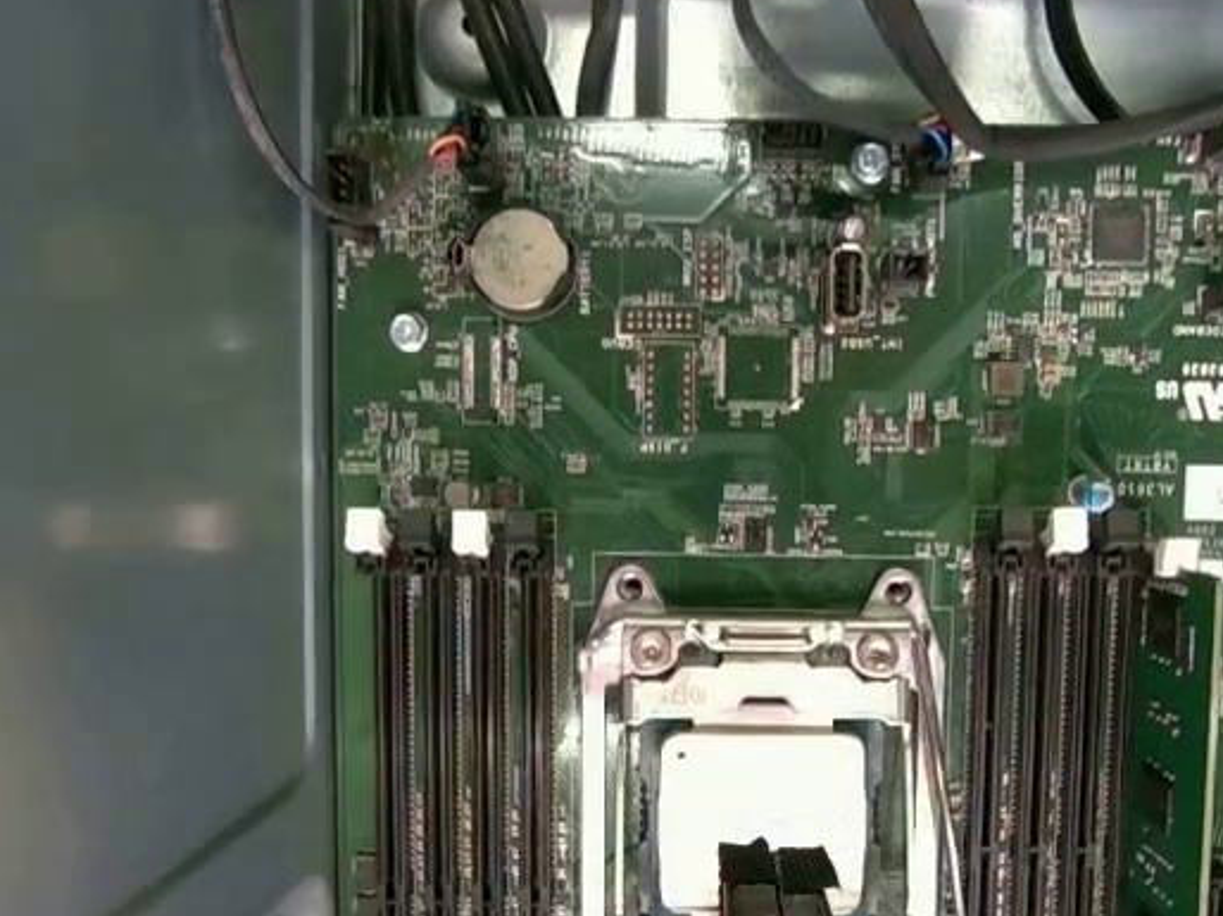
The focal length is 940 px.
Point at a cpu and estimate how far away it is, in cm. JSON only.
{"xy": [764, 798], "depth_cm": 19.1}
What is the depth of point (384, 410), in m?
0.196
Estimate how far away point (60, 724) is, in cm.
12.0
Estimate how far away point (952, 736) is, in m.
0.198
